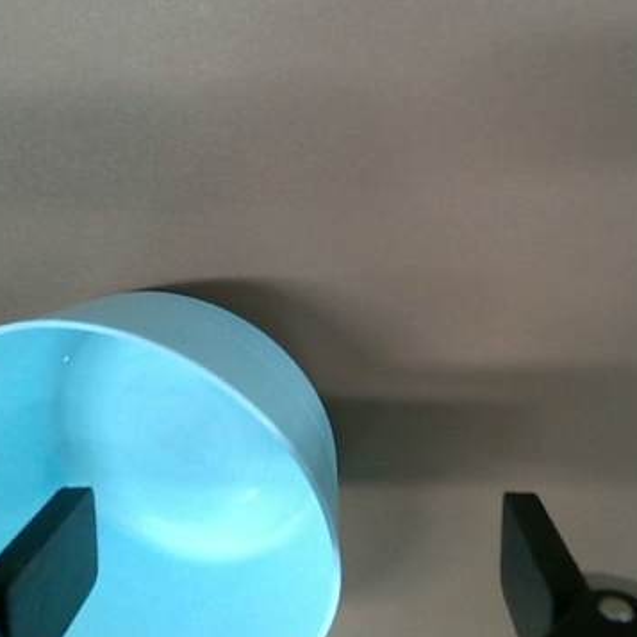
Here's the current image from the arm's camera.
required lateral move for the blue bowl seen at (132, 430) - left
